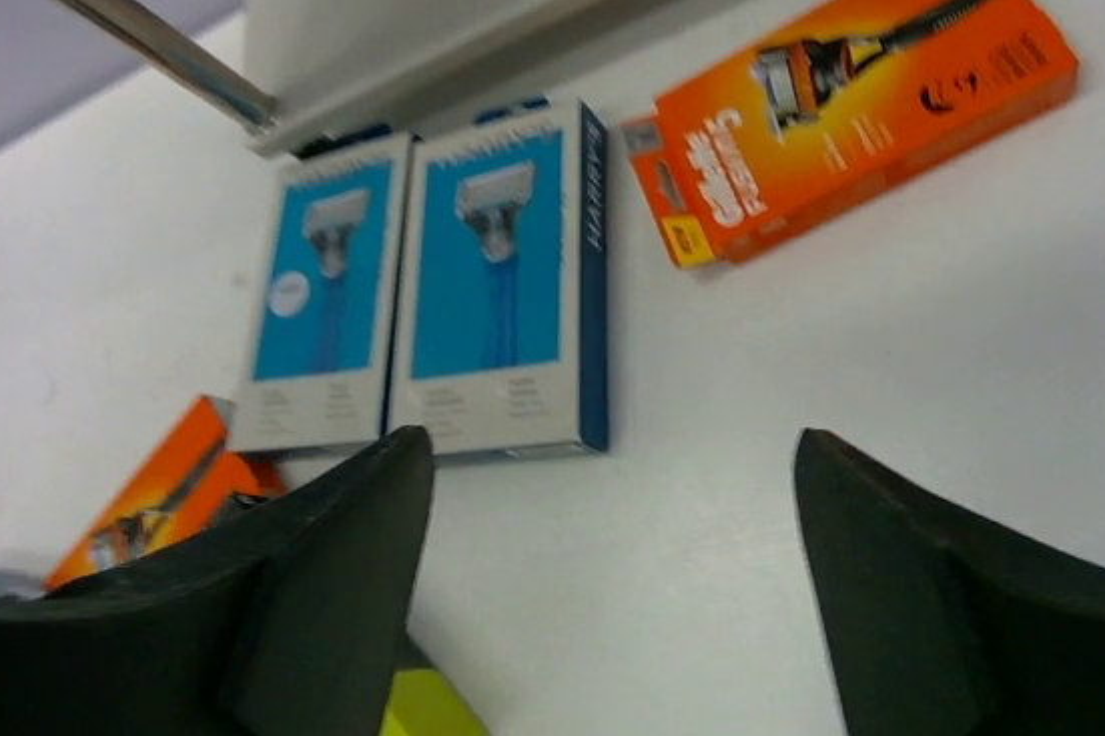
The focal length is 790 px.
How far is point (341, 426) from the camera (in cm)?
42.6
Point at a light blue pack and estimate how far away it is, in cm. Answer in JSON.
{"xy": [504, 289], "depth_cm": 41.2}
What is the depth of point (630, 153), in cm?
42.1
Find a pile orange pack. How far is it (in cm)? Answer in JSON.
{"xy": [935, 55], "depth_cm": 36.2}
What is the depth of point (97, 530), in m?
0.49
